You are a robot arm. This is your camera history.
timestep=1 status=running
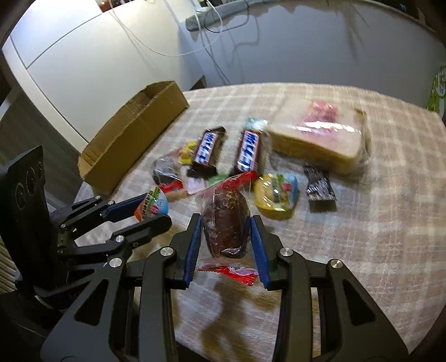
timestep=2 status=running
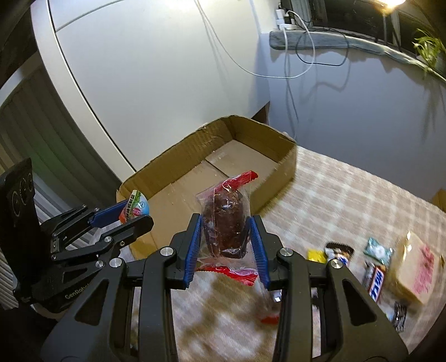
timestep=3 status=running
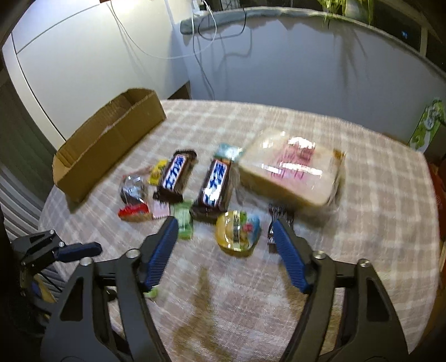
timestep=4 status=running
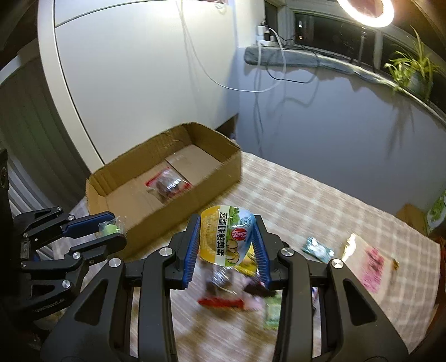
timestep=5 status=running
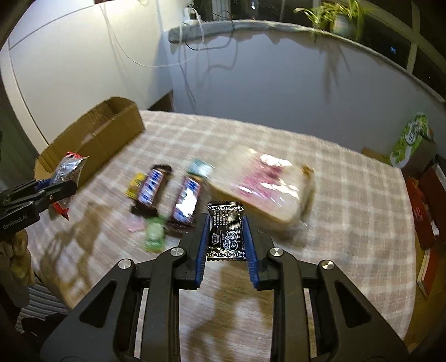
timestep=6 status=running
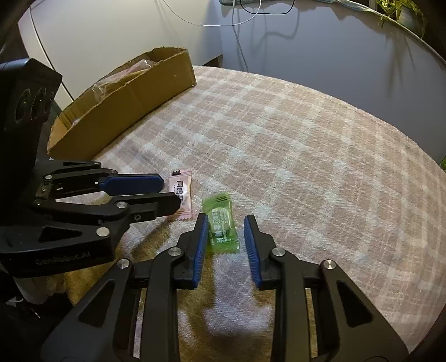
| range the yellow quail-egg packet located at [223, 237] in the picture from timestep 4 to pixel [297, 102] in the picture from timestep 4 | 65.3 cm |
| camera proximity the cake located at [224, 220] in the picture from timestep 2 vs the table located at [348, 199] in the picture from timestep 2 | the cake |
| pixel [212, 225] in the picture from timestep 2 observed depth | 10.5 cm |
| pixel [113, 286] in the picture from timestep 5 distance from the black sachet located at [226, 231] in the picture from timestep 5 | 8.0 cm |
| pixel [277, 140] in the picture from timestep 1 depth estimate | 17.4 cm |
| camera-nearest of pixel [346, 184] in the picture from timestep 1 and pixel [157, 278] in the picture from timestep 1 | pixel [157, 278] in the picture from timestep 1 |
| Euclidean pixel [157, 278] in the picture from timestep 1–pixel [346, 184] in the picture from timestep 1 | 17.6 cm |
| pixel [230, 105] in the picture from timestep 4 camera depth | 71.1 cm |
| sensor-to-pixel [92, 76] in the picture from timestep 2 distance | 20.4 cm |
